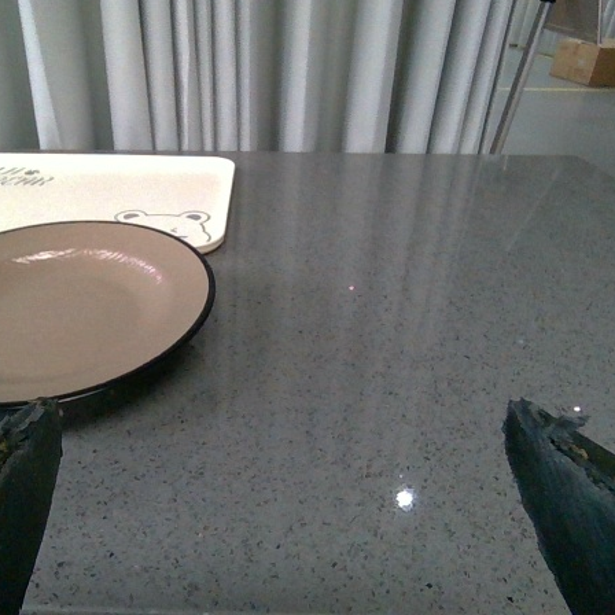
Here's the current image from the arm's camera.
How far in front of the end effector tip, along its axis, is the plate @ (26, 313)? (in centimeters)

Roughly 26 cm

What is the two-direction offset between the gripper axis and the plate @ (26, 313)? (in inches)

6 in to the left, 6 in down

